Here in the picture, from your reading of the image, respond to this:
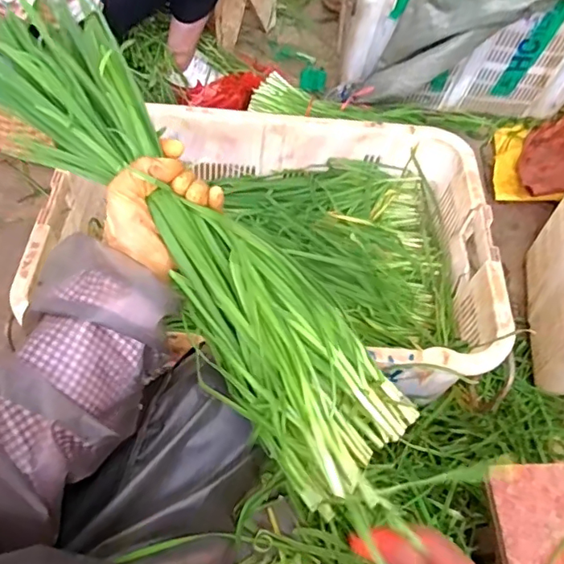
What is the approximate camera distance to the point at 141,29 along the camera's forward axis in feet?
4.22

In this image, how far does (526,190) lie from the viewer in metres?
1.34

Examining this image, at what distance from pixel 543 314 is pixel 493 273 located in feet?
1.39

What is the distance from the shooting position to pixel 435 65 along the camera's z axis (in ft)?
4.14

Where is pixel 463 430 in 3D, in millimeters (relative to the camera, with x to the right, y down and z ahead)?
(302, 254, 870)

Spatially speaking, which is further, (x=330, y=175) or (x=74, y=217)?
(x=330, y=175)

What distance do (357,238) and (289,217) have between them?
0.12m

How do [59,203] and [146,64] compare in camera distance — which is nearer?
[59,203]

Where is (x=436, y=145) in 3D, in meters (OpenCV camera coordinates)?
(0.259, -0.227, 0.944)

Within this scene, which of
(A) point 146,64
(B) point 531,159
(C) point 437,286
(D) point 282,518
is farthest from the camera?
(B) point 531,159

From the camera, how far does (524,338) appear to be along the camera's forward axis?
3.753ft

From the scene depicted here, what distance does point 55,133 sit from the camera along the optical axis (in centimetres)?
43.2

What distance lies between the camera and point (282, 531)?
49.2cm

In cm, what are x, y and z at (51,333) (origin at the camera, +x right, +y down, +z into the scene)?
(-17.7, 4.0, 37.7)

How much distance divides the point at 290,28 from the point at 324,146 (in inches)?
33.41

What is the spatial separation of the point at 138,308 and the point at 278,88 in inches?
35.85

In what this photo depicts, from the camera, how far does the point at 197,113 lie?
910mm

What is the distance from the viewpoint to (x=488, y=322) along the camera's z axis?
0.74 meters

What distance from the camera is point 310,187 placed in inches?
37.67

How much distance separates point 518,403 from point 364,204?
0.49 metres

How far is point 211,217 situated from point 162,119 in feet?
1.69

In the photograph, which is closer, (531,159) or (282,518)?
(282,518)

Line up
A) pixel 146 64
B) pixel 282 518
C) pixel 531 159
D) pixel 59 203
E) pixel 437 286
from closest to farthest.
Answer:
pixel 282 518 → pixel 59 203 → pixel 437 286 → pixel 146 64 → pixel 531 159
